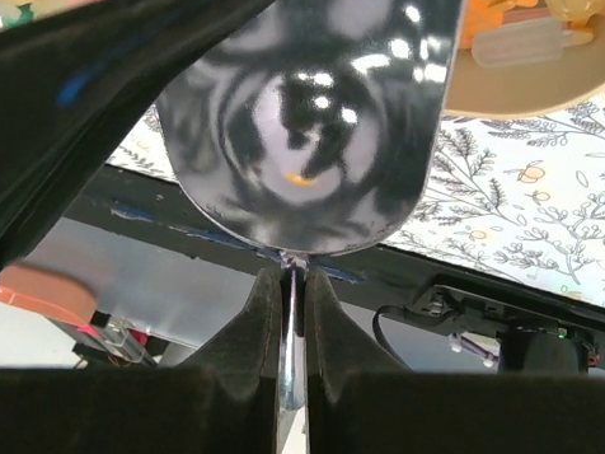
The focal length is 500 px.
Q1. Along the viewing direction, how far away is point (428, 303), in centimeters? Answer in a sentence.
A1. From where the picture was taken, point (428, 303) is about 41.0 cm away.

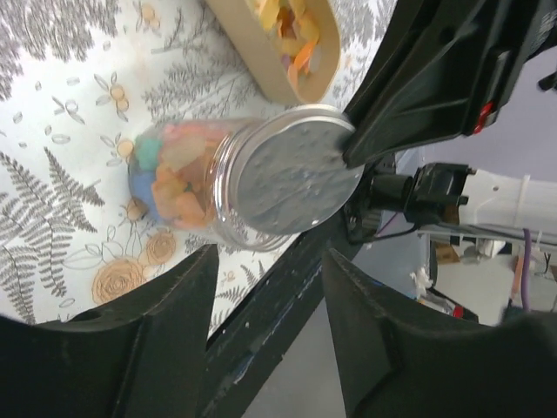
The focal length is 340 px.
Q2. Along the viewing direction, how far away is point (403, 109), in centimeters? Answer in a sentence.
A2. From where the picture was taken, point (403, 109) is about 18.6 cm away.

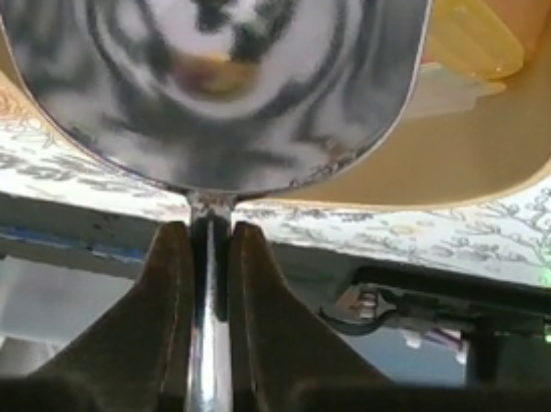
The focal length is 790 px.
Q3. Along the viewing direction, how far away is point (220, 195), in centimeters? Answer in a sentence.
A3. From where the picture was taken, point (220, 195) is about 12.3 cm away.

